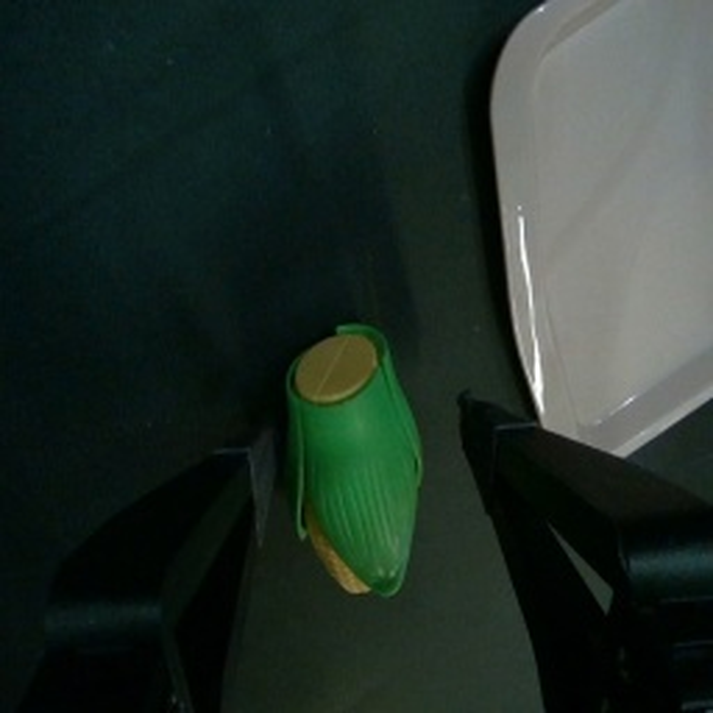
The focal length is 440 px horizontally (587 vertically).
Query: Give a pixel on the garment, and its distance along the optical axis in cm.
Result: Not found
